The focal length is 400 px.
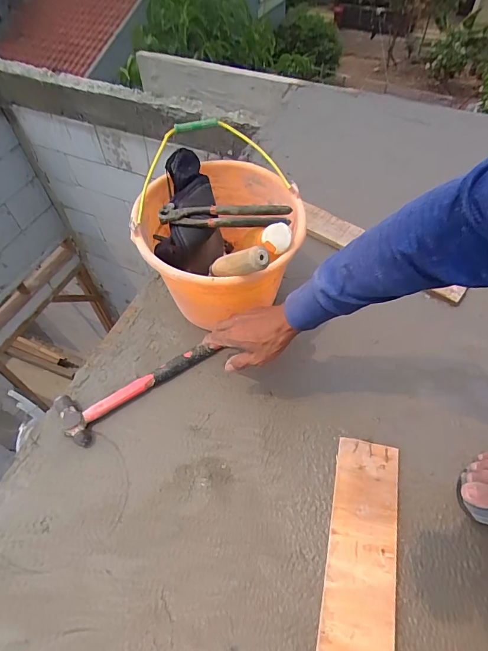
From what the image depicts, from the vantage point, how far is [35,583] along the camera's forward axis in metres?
0.55

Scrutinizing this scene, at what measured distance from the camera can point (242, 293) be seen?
0.64 metres

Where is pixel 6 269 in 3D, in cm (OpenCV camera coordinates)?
(-122.8, -29.2, 206.2)

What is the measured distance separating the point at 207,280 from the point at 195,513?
1.139ft

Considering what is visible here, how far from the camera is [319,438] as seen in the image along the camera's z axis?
0.65m

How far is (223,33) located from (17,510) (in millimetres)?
2267

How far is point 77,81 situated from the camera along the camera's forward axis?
1.51 m

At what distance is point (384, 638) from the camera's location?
19.23 inches

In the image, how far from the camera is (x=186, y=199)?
67.2 cm

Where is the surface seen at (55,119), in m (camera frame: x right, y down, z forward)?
(-0.782, -0.856, 1.655)

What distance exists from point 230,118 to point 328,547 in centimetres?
134.2

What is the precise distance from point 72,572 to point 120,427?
0.695 ft

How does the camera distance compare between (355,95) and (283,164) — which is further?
(355,95)

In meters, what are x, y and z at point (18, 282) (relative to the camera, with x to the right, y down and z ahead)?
(-1.236, -0.238, 2.180)

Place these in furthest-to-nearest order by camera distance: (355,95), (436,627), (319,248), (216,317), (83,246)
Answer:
(83,246) → (355,95) → (319,248) → (216,317) → (436,627)

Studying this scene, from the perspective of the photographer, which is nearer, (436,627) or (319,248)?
(436,627)

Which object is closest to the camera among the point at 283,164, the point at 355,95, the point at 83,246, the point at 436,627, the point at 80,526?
the point at 436,627

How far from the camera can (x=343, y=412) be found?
0.68 m

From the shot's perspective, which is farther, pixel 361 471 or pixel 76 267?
pixel 76 267

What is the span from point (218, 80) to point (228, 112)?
0.336 ft

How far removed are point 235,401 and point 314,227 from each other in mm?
449

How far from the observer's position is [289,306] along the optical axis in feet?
1.85

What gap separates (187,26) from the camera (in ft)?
6.12
